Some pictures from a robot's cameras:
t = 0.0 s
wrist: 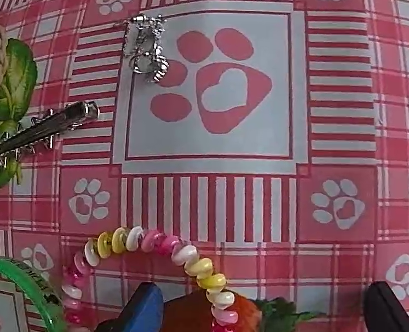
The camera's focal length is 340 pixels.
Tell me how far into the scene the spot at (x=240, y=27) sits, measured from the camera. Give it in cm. 12.7
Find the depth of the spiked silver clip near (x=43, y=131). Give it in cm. 13.2
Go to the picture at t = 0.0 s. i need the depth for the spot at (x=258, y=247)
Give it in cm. 11.5
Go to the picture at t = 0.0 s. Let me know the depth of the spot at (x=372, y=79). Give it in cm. 11.5
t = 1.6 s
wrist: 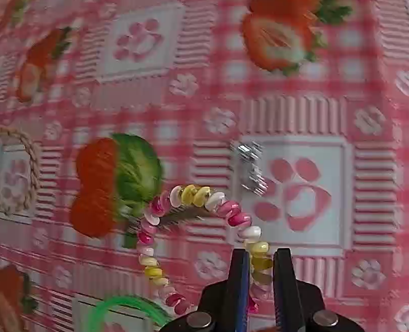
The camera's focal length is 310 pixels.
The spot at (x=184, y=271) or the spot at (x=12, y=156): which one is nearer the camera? spot at (x=184, y=271)
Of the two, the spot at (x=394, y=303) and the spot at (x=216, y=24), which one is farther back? spot at (x=216, y=24)
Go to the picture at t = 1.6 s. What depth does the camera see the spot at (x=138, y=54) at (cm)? 23.9
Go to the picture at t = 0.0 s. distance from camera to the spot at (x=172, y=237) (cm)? 11.7
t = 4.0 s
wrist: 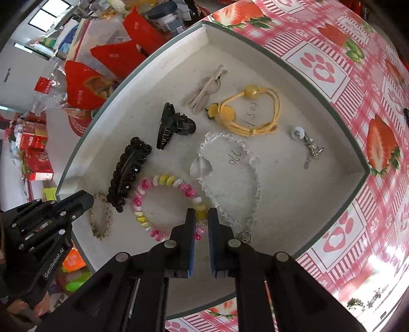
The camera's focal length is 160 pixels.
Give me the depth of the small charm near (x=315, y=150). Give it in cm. 10.6
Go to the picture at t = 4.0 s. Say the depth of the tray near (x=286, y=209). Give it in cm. 11.2
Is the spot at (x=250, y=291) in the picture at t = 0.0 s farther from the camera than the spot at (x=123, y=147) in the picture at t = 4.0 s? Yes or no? no
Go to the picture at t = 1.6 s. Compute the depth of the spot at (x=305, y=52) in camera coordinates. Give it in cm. 19.2
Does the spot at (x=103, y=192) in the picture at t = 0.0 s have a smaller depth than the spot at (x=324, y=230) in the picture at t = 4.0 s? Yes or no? no
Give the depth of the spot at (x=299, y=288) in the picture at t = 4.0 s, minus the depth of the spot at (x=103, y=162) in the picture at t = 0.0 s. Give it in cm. -8.7
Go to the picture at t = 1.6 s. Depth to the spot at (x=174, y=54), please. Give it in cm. 22.7
